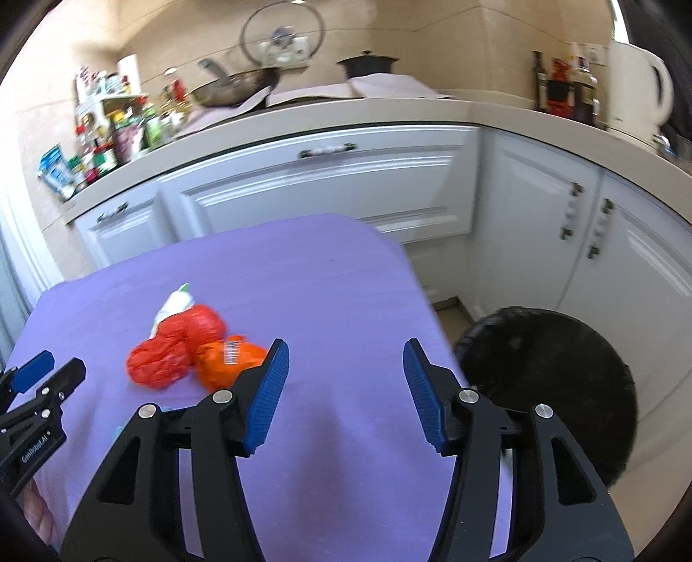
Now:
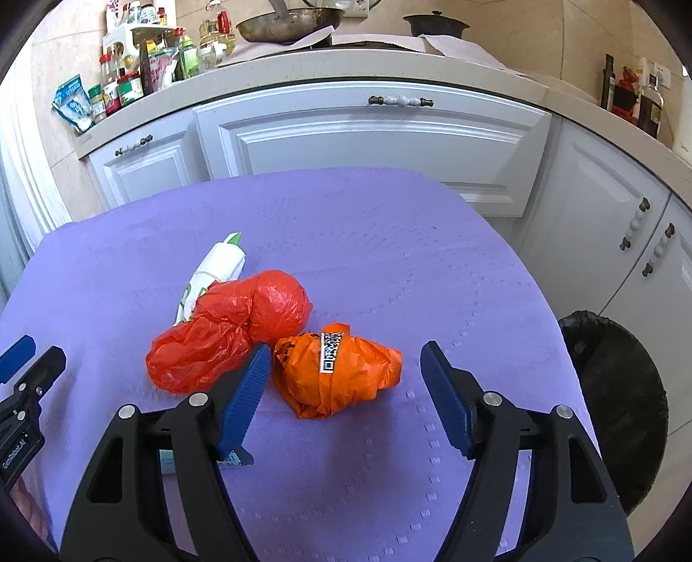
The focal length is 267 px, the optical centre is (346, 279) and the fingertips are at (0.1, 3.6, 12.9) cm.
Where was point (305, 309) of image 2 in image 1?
[217, 327]
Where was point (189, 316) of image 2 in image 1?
[153, 336]
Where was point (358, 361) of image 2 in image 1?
[247, 356]
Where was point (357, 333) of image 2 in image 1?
[249, 341]
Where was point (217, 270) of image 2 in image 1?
[172, 309]
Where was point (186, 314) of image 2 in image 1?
[153, 338]
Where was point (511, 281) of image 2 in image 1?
[400, 291]
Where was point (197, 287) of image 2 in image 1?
[159, 321]
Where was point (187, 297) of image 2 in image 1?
[154, 327]
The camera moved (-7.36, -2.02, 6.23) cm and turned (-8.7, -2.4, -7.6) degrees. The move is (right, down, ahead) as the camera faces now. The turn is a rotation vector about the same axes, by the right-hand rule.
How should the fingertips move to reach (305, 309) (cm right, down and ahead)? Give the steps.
Match in image 1: (217, 327)
Lens distortion: too large to triangulate
Depth by eye ~ 13.7 cm
Right of the camera = (x - centre x) * depth / focal length = (305 - 346) * 13.7 / 267 = -2.1 cm
Down from the camera = (y - centre y) * depth / focal length = (309 - 279) * 13.7 / 267 = 1.5 cm
Offset = (right, down, depth) - fingertips = (-2.1, 1.5, 13.7) - (0.1, 3.6, 12.9) = (-2.2, -2.1, 0.8) cm
Between the fingers? maybe
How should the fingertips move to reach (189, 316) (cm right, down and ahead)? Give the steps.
Match in image 1: (153, 336)
Lens distortion: too large to triangulate
Depth by eye ~ 13.8 cm
Right of the camera ~ -9.4 cm
Down from the camera ~ 2.2 cm
Offset = (right, down, depth) - fingertips = (-9.4, 2.2, 13.8) - (0.1, 3.6, 12.9) = (-9.5, -1.4, 0.9) cm
Between the fingers? no
